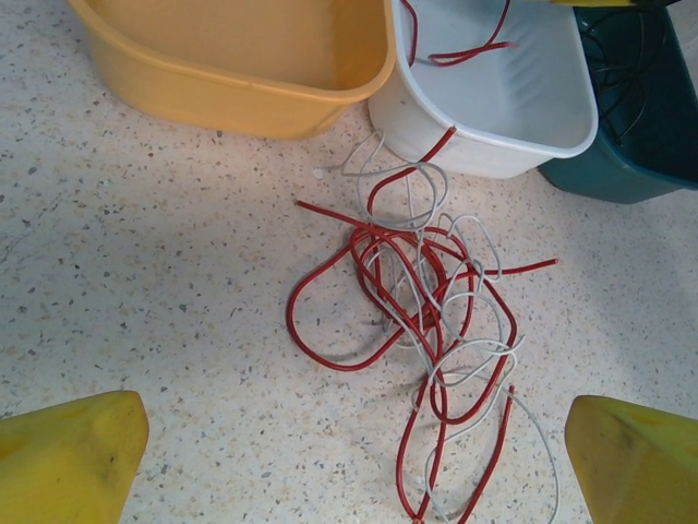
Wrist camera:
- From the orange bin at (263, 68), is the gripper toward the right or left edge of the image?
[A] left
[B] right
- B
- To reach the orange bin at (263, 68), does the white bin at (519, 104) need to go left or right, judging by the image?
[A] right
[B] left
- B
